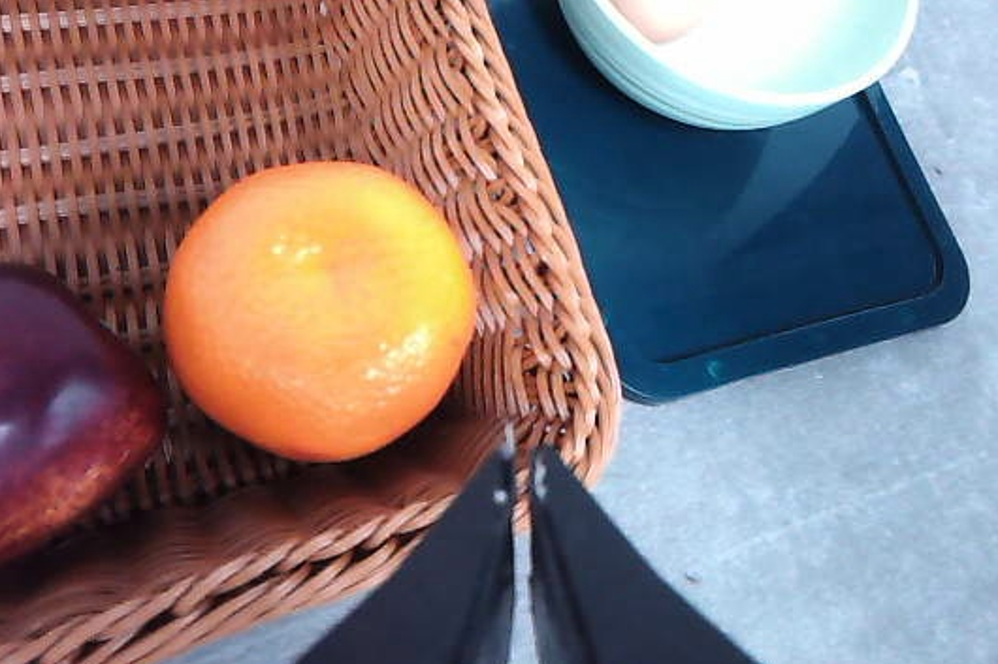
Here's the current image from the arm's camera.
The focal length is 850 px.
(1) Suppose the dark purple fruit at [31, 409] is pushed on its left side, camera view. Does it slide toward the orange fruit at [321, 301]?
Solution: yes
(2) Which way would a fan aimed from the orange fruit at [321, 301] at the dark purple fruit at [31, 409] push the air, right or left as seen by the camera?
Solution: left
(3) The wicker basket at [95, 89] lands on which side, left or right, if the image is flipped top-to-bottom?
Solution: left
